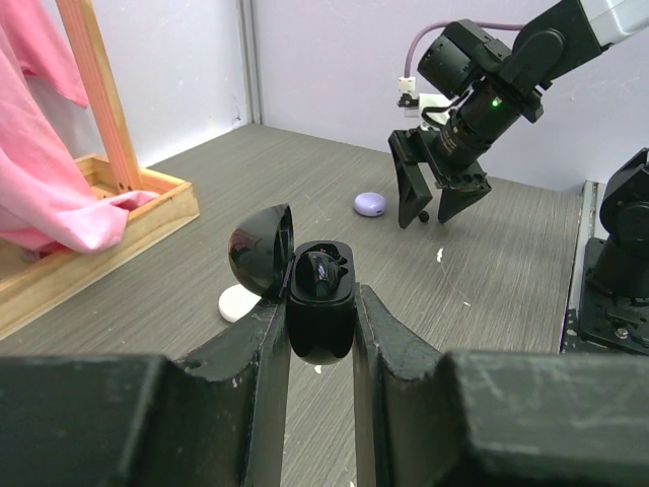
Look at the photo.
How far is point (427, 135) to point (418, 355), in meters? Best guess: 0.456 meters.
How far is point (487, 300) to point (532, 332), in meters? Best guess: 0.057 meters.
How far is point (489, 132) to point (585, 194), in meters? Best guess: 0.340 meters.
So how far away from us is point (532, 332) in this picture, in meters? About 0.405 meters.
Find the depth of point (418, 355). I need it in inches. That's 3.1 inches.
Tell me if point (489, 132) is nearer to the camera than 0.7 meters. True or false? True.
